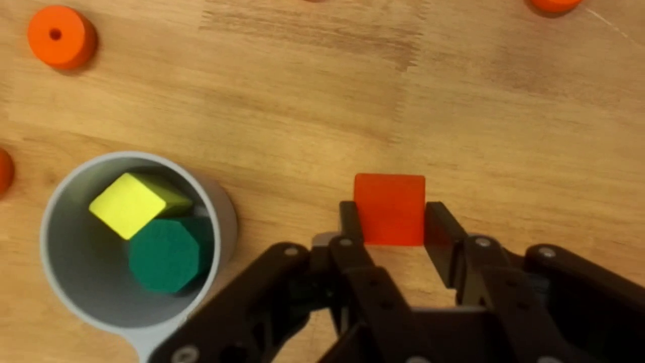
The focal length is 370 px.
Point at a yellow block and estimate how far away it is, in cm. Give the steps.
Pixel: (128, 206)
Endpoints: (112, 230), (165, 182)
Span in pixels = √((165 − 112)² + (230 − 182)²) = 72 px
Actual span ≈ 3.7 cm
Distance from the camera = focal length × actual span / span in pixels = 370 × 3.7 / 72 = 19.0 cm
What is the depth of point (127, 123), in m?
0.231
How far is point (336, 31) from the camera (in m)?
0.227
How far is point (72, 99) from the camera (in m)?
0.232
